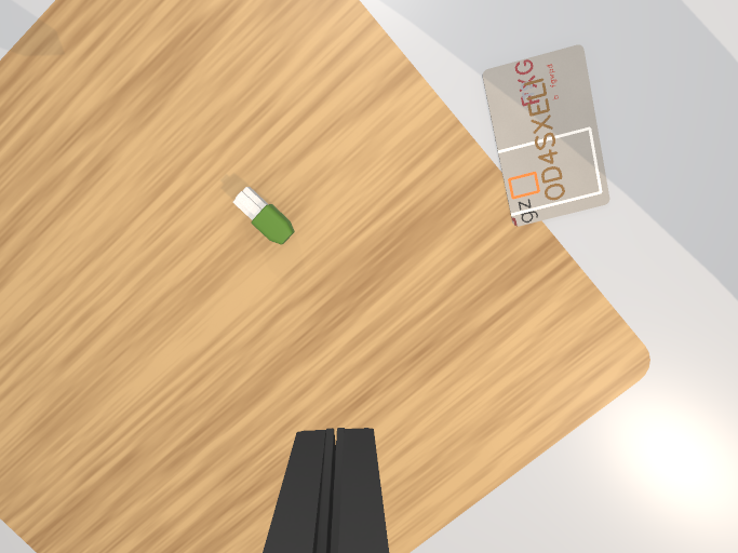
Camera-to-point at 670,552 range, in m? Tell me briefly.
0.302 m, roughly.
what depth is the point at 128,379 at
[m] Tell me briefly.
0.292 m.
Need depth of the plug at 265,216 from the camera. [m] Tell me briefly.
About 0.258 m from the camera.
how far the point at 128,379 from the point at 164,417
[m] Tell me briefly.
It's about 0.032 m.
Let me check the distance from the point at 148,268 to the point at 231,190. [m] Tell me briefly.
~0.068 m
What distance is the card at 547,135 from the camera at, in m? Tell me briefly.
The card at 547,135 sits about 0.261 m away.
